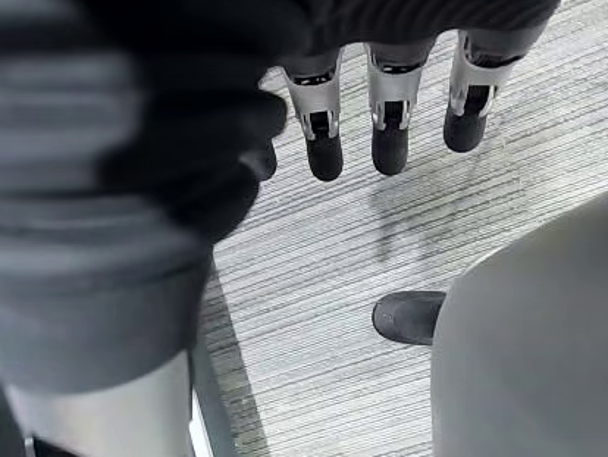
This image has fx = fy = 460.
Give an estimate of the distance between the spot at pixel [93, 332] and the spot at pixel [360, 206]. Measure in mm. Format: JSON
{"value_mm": 553}
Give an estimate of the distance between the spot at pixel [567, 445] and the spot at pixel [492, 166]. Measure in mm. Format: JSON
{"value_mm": 489}
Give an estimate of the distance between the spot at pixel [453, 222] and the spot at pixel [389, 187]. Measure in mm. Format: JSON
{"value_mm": 93}
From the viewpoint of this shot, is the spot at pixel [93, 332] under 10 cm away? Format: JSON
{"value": true}
